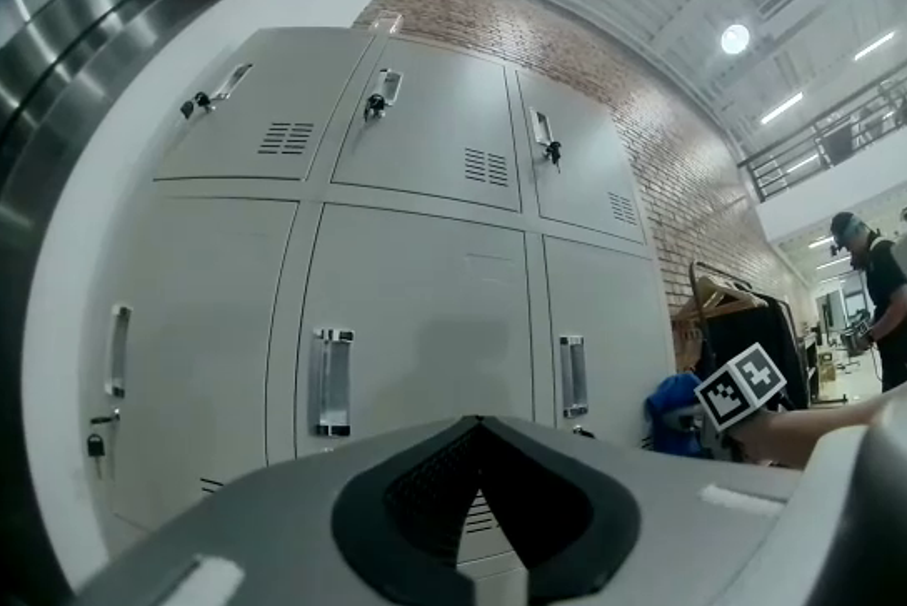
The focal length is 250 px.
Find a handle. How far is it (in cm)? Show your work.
Position in the image: (571, 346)
Edges: (572, 335), (575, 414)
Size in the image = sqrt((575 - 572)**2 + (414 - 335)**2) = 79 px
Physical size ~ 10.6 cm
Depth = focal length * physical size / size in the image = 250 * 10.6 / 79 = 33.5 cm
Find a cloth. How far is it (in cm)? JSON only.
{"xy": [674, 394], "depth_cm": 33.1}
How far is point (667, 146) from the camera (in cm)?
184.7
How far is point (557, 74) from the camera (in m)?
1.474
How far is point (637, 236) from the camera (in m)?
0.450
